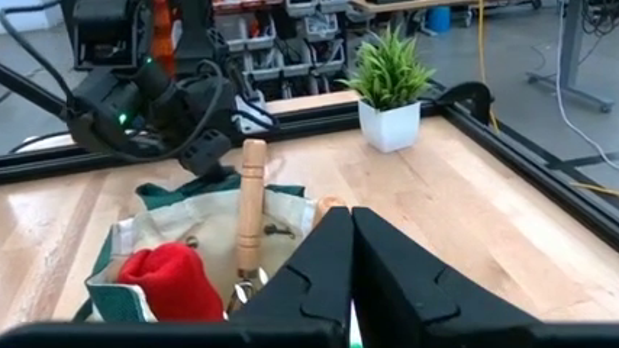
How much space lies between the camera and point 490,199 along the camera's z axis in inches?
21.82

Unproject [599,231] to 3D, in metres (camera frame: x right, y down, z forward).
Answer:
(0.290, 0.057, 0.477)

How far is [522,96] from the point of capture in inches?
123.47

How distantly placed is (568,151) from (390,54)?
2.179 meters

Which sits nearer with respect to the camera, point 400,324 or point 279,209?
point 400,324

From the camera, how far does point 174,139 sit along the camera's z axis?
555 mm

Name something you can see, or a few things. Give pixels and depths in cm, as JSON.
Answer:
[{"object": "red-black glove", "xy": [171, 280], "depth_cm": 27.8}]

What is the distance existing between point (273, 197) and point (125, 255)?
0.105m

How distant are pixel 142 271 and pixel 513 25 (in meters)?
5.215

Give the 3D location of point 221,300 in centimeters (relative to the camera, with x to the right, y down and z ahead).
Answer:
(-5.9, 8.3, 31.6)

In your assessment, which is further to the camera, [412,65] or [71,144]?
[71,144]

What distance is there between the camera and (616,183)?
213.9cm

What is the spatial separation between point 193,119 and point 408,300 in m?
0.528

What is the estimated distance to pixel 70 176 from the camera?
2.282ft

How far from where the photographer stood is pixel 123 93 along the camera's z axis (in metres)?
0.483

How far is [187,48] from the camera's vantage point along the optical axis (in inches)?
25.13

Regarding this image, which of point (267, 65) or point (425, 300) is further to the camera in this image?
point (267, 65)

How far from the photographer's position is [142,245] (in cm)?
32.6
